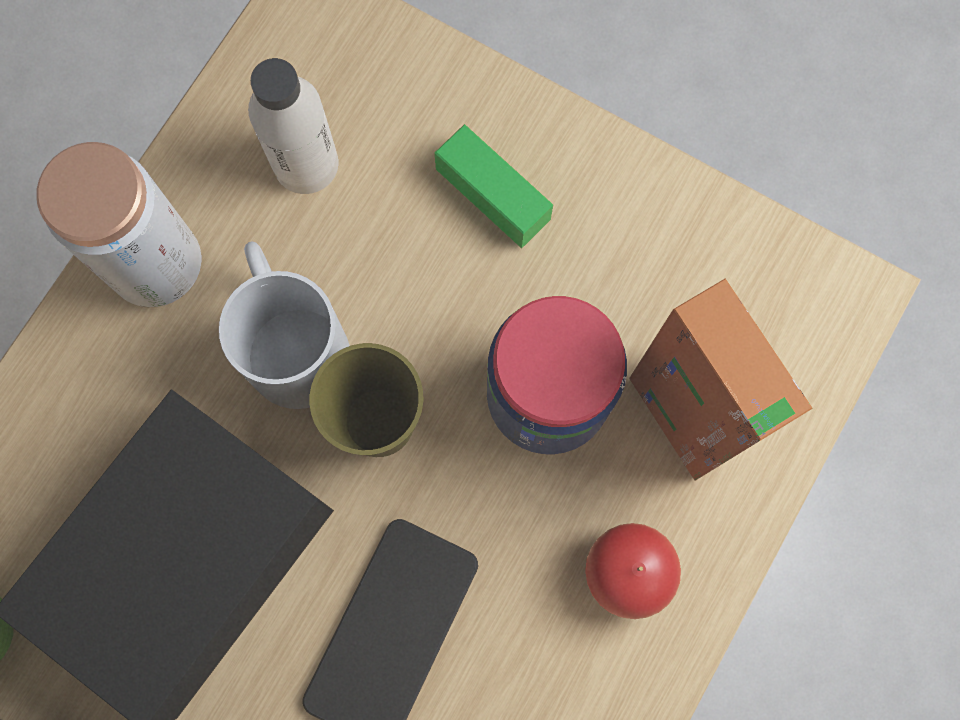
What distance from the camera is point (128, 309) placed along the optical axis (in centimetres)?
84.2

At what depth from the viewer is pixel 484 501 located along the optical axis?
0.812 m

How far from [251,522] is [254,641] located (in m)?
0.113

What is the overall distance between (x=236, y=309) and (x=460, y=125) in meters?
0.233

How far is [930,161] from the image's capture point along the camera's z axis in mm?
1838

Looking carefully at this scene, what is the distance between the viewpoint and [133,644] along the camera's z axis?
2.325ft

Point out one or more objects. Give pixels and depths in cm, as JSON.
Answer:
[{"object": "jar", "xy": [554, 374], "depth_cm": 71.1}, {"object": "phone", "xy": [392, 627], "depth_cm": 78.5}]

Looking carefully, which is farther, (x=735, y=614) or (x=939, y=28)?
(x=939, y=28)

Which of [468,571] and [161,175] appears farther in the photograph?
[161,175]

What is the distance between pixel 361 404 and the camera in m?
0.823

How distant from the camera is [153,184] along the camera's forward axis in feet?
2.391

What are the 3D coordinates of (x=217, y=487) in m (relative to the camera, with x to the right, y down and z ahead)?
(-0.166, 0.081, 0.729)

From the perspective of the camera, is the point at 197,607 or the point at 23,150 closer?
the point at 197,607

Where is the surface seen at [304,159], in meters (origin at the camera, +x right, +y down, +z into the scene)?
(-0.122, -0.139, 0.800)

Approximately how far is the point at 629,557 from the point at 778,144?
4.115ft

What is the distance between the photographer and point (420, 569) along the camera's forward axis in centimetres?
79.4

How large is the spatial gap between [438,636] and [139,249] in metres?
0.324

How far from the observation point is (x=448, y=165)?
83.0 centimetres
